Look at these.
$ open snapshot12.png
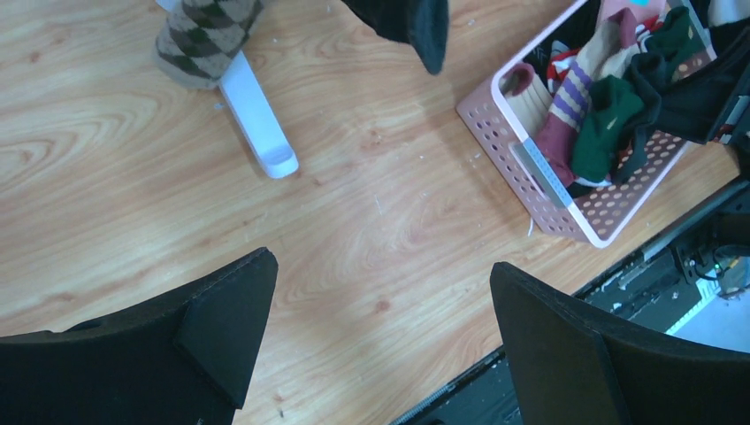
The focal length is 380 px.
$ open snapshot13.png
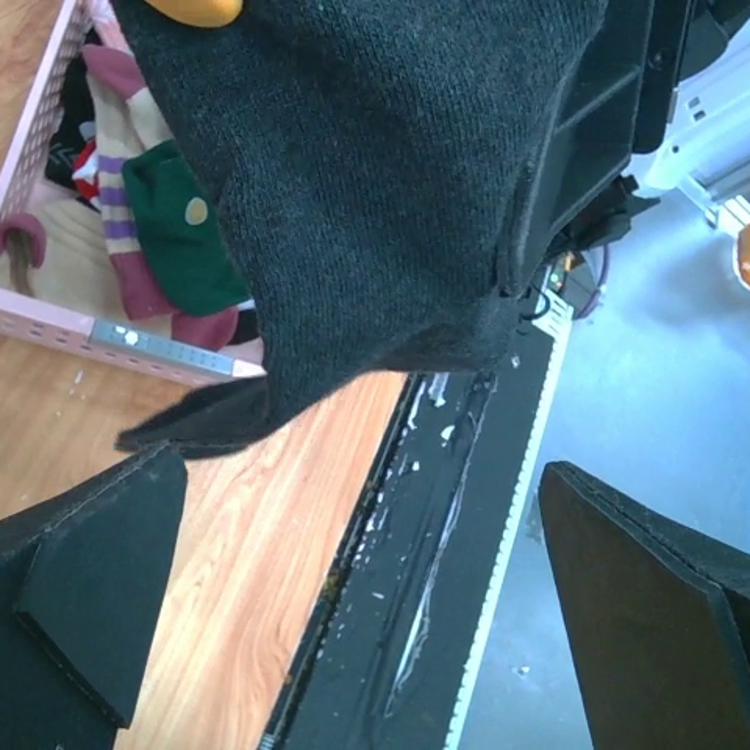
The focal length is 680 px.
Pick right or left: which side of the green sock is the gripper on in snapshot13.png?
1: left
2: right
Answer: 2
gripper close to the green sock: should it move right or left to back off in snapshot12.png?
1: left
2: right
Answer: 1
